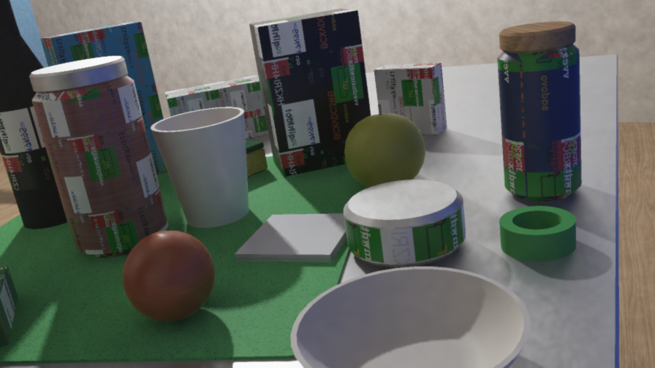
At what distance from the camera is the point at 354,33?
2.090 ft

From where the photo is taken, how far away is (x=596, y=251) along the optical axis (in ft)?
1.38

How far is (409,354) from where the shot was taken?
1.104ft

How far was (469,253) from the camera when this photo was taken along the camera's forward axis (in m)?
0.45

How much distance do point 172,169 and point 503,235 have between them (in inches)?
10.77

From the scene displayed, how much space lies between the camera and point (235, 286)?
444 mm

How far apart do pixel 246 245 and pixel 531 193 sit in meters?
0.23

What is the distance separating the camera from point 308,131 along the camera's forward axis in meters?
0.65

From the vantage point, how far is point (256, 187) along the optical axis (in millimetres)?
644

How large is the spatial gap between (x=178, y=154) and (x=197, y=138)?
0.02 metres

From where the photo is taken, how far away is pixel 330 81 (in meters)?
0.65

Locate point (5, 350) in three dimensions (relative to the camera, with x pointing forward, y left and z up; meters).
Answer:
(0.406, 0.202, -0.104)

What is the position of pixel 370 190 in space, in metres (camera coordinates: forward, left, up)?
(0.483, -0.033, -0.005)

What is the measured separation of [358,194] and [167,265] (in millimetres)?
158

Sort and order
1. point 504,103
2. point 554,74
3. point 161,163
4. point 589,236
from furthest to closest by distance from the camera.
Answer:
1. point 161,163
2. point 504,103
3. point 554,74
4. point 589,236

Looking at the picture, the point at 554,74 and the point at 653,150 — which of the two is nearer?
the point at 554,74

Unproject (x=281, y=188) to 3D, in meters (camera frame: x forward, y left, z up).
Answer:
(0.629, 0.045, -0.005)

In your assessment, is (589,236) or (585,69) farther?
(585,69)

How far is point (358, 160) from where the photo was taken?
55.7 cm

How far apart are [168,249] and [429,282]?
0.16m

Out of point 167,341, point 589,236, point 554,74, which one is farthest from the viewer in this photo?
point 554,74

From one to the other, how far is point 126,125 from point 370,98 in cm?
53.0

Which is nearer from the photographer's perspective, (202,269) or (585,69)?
(202,269)
